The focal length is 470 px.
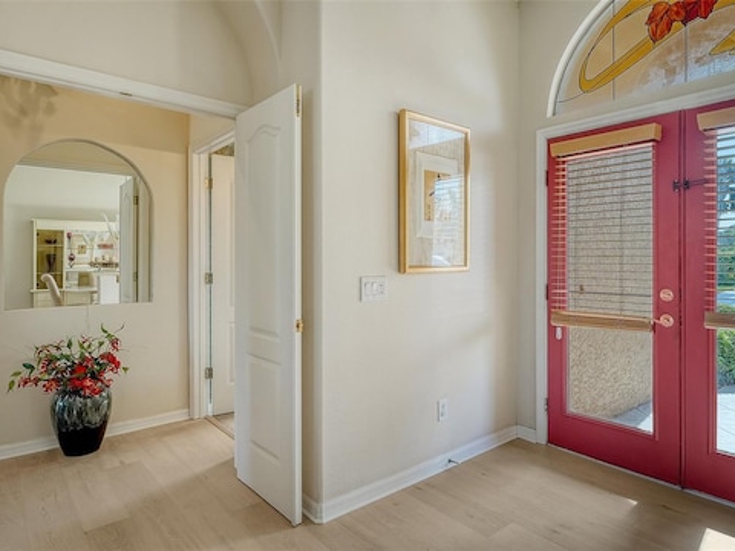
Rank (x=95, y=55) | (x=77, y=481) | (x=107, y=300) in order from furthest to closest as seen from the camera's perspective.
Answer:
(x=107, y=300) → (x=77, y=481) → (x=95, y=55)

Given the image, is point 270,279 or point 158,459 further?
point 158,459

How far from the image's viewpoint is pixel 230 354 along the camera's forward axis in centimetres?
391

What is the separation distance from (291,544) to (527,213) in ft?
7.99

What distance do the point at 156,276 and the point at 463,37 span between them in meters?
2.73

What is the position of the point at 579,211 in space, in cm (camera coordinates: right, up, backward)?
(133, 40, -294)

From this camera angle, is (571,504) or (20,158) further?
(20,158)

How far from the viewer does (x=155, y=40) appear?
242 centimetres

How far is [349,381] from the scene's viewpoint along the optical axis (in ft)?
7.84

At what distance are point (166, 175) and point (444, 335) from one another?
2.44 metres

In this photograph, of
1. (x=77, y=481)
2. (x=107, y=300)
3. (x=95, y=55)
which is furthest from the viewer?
(x=107, y=300)

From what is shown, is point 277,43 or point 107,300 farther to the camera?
point 107,300

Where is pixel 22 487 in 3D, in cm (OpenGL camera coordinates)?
(-189, -116, -264)

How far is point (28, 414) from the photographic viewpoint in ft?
10.3

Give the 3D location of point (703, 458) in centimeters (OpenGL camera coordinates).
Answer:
(176, -96, -244)

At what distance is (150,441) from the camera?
331 centimetres

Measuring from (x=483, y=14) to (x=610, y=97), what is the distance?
0.96 metres

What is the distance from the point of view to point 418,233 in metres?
2.64

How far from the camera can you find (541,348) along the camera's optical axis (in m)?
3.16

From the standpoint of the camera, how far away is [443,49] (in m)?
2.81

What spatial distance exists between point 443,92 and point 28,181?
2.71m

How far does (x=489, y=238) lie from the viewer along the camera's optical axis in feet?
10.2

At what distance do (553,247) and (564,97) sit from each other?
38.6 inches
